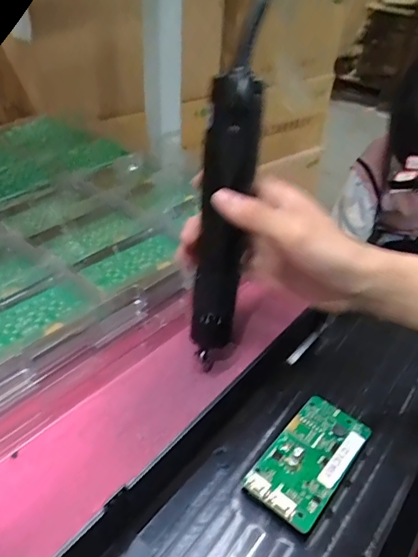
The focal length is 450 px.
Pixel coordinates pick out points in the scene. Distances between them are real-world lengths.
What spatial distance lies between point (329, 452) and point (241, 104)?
0.239 metres

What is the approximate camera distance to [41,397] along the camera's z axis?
32.3 centimetres

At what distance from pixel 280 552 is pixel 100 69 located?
39.32 inches

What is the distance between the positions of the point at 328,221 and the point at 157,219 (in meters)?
0.224

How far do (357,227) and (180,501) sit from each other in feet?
3.303

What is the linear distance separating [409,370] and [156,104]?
0.497 m

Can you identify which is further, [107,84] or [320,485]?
[107,84]

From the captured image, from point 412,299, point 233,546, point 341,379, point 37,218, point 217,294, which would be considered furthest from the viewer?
point 37,218

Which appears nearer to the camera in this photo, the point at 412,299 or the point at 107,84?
the point at 412,299

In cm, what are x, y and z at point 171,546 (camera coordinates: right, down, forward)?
(-2.1, 15.6, 25.9)

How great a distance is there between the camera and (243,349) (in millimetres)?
390

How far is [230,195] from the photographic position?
11.62 inches

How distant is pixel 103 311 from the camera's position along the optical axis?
0.350 m

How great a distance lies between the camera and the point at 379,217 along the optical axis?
3.868 ft

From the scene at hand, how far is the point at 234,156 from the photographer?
0.294 meters

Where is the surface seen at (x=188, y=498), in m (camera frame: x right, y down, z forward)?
(-0.013, 0.139, 0.283)

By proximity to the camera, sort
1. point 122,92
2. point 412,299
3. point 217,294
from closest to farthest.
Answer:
point 412,299 < point 217,294 < point 122,92

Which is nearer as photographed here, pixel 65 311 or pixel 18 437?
pixel 18 437

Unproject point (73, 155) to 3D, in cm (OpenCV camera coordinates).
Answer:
(-17.8, -16.2, 58.8)

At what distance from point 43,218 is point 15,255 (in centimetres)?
7.0

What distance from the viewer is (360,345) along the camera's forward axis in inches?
15.77

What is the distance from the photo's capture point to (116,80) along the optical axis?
3.246 feet

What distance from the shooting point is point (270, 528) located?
0.268 meters
